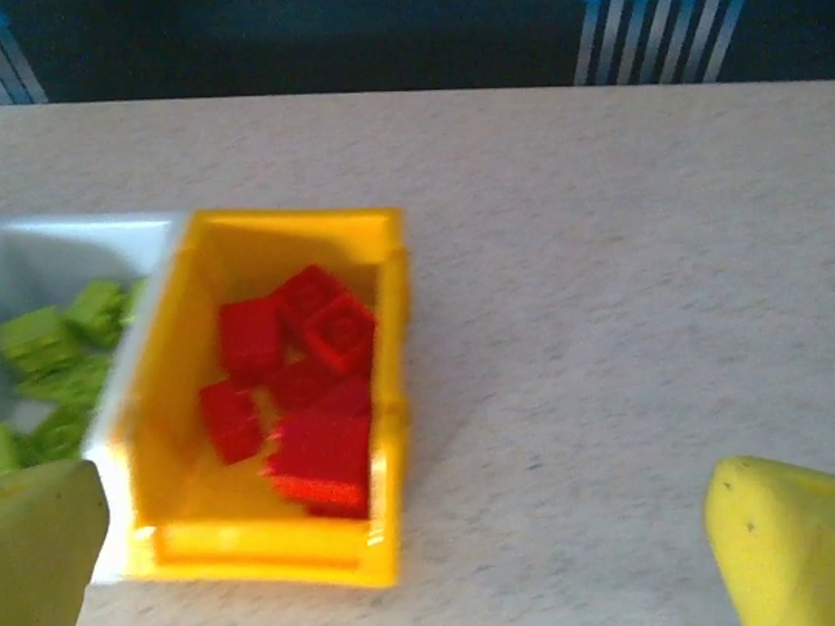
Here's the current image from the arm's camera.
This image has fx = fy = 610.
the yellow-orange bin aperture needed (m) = 0.120
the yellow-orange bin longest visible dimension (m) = 0.182
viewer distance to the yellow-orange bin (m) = 0.258
